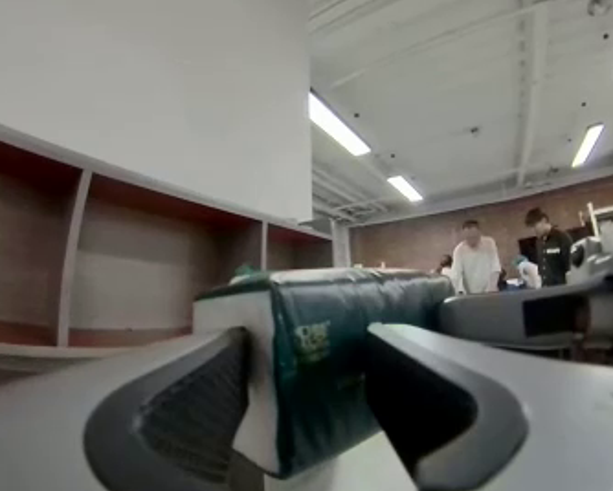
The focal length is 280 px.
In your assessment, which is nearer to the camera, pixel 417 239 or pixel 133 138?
pixel 133 138

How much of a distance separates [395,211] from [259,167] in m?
4.62

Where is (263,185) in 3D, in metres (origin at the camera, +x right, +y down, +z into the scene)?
(-0.114, -0.156, 0.710)

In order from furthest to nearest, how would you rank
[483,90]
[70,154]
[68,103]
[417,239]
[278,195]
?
[417,239]
[483,90]
[278,195]
[68,103]
[70,154]

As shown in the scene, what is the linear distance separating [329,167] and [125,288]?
352.3 centimetres

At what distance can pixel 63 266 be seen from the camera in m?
0.25

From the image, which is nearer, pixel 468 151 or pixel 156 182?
pixel 156 182

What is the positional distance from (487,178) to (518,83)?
240.8 centimetres

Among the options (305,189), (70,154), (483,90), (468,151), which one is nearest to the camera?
(70,154)

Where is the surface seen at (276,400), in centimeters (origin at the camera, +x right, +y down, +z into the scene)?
(-1.0, 5.3, 9.1)

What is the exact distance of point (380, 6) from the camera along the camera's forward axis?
1.39 metres

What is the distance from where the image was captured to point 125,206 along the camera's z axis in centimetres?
41.1

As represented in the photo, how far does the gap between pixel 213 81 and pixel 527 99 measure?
10.002 feet

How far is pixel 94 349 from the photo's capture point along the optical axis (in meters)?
0.27

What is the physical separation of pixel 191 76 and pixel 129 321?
1.761ft

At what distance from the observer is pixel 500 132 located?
111.96 inches

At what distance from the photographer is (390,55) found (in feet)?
6.03

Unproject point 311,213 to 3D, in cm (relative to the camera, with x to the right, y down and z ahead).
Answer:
(1.5, -10.2, 87.9)

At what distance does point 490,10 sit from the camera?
131.6 cm

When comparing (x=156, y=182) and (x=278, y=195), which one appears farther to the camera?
(x=278, y=195)

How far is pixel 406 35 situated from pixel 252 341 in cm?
234.8

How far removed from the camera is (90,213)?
0.37 meters

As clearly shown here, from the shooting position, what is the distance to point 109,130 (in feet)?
1.29
